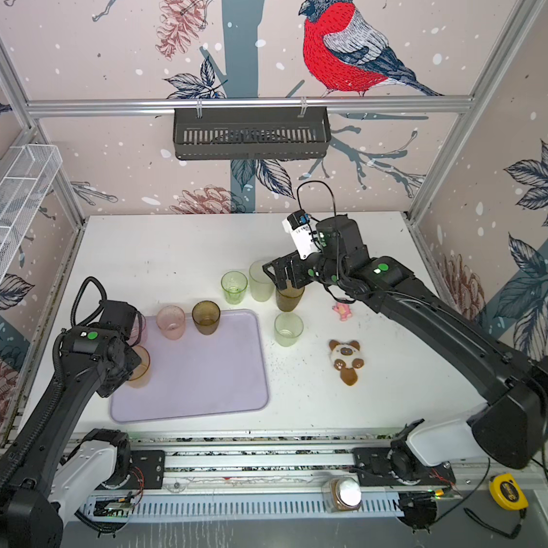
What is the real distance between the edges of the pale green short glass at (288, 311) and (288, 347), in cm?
9.4
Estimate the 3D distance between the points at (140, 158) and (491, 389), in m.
0.99
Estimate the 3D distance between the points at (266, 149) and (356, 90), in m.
0.29
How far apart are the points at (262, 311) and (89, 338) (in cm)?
53.9
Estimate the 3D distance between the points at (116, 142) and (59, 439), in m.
0.84
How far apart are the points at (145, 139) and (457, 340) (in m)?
0.91
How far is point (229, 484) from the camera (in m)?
0.73
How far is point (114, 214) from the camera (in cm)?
125.1
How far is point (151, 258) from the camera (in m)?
1.13
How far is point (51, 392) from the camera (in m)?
0.48
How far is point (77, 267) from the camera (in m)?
1.10
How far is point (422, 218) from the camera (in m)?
1.24
